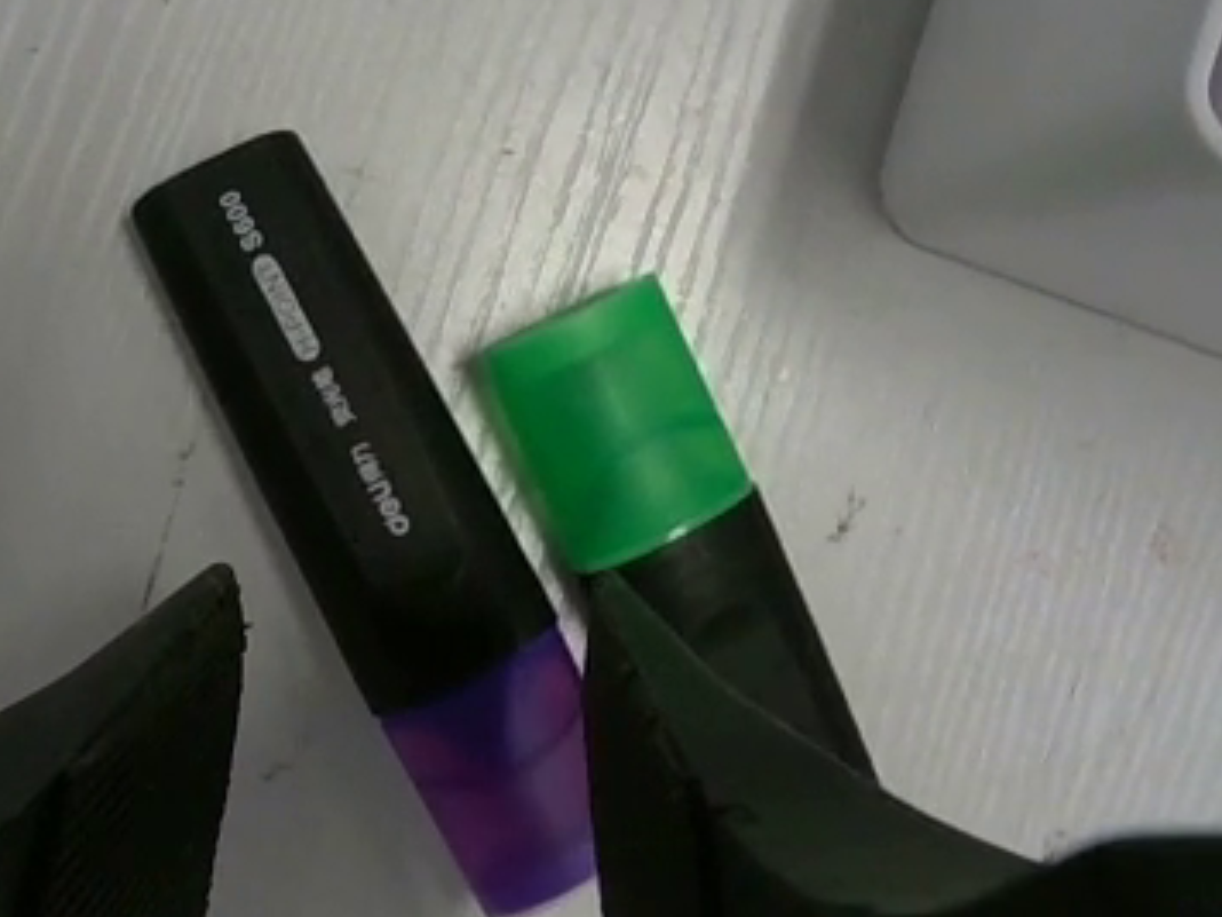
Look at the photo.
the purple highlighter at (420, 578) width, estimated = 0.025 m
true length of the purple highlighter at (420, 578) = 0.105 m
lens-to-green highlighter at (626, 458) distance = 0.173 m
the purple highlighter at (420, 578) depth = 0.170 m
